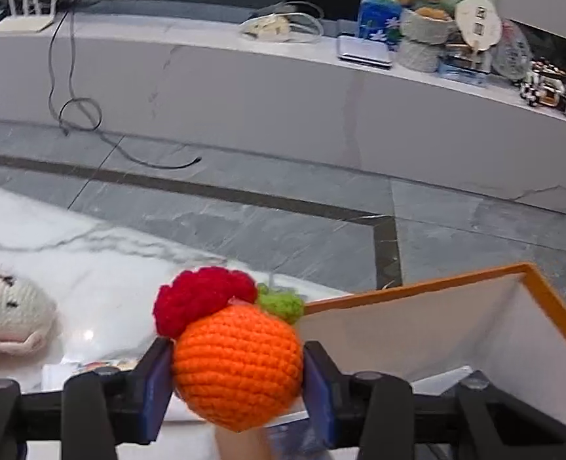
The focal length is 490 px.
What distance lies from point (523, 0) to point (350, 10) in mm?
548

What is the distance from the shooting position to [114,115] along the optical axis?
1.346m

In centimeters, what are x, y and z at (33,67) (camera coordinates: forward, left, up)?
(126.4, 73.1, 48.9)

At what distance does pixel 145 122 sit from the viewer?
135.1cm

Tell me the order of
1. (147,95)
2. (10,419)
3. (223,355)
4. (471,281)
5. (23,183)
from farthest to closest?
1. (147,95)
2. (23,183)
3. (471,281)
4. (223,355)
5. (10,419)

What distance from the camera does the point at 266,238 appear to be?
3.612ft

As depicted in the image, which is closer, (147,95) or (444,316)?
(444,316)

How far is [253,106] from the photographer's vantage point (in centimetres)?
129.7

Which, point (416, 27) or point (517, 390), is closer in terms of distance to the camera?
point (517, 390)

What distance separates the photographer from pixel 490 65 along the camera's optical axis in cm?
130.6

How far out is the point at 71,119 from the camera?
136.3 centimetres

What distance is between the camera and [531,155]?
4.228 ft

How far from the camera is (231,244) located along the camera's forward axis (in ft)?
3.507

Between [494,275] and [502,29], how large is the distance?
4.191ft

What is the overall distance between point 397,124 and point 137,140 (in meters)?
0.737

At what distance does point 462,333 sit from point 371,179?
106.2 cm

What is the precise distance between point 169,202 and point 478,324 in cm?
93.7

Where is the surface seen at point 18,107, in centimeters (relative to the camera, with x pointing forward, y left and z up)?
(134.6, 82.3, 38.9)

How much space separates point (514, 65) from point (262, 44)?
748 millimetres

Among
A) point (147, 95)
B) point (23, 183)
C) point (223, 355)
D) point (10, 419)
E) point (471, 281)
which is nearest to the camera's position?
point (10, 419)

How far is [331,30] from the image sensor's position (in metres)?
1.408

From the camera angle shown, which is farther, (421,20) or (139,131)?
(139,131)

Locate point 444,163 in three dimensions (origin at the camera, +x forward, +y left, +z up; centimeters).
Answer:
(133.8, -46.1, 18.8)
